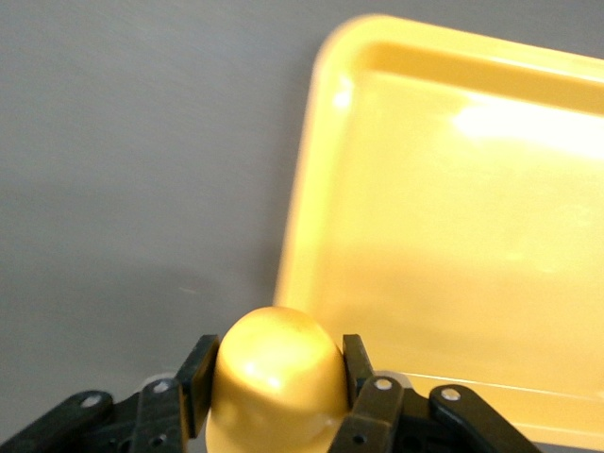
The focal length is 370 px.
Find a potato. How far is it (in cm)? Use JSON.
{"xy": [276, 373], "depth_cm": 12.8}
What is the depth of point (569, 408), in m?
0.290
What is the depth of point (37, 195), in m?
0.259
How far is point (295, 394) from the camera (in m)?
0.126
